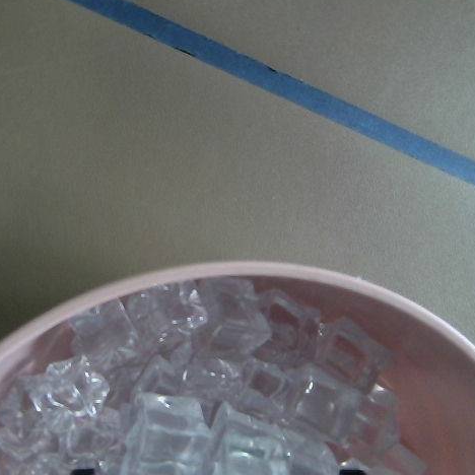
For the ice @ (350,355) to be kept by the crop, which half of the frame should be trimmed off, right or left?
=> Left.
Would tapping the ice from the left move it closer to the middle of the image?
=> No.
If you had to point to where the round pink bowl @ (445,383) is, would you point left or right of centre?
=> Right.
